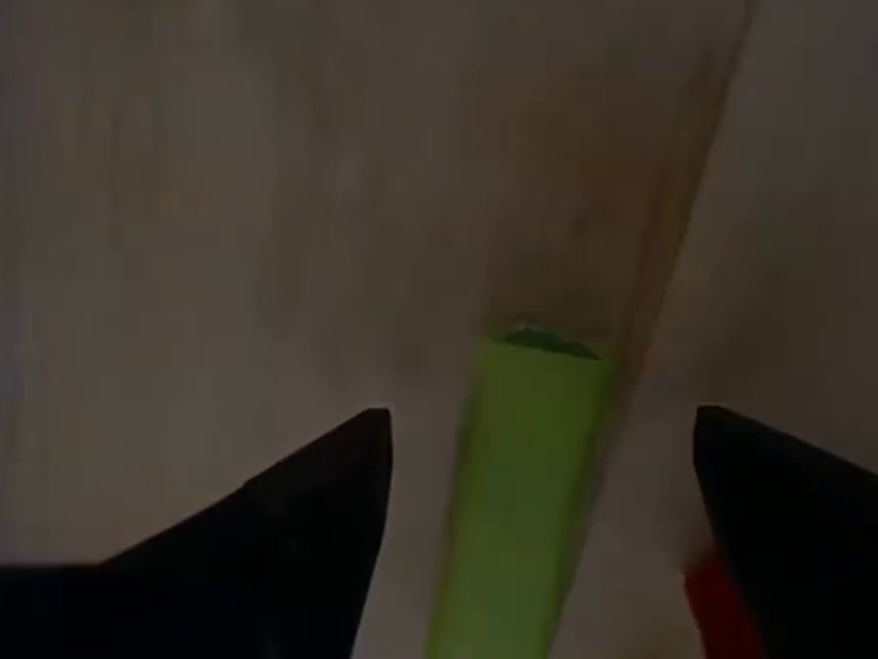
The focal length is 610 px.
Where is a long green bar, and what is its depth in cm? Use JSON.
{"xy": [523, 480], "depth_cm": 12.4}
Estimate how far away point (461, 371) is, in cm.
11.8
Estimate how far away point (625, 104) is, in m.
0.100
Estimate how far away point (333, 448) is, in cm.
8.4
